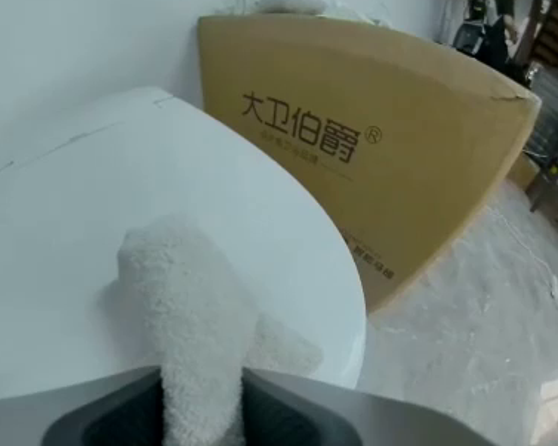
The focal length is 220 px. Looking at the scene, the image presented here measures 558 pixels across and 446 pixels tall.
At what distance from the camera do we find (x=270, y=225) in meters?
0.205

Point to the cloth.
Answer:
(188, 326)

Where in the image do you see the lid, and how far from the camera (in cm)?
[55,225], 15.5 cm

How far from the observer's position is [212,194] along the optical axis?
0.222m

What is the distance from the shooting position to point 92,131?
11.48 inches

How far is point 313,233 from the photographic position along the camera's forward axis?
0.208m

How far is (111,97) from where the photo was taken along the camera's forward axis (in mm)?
407

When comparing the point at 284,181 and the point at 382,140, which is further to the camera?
the point at 382,140

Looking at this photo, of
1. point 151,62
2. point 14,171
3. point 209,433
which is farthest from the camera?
point 151,62

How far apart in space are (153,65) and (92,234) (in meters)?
0.639

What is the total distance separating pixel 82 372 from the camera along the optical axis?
87 millimetres

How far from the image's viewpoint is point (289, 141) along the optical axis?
0.575 meters

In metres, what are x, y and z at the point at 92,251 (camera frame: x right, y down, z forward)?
(-0.162, 0.021, 0.149)

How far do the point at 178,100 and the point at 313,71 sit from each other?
0.921ft

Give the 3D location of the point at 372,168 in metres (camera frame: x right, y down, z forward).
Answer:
(0.191, -0.111, 0.470)

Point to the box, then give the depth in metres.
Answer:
(364, 134), 0.446 metres

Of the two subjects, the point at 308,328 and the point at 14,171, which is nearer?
the point at 308,328

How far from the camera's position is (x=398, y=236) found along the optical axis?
0.496 m

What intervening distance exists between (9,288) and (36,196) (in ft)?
0.465

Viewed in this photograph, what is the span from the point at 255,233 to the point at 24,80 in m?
0.674
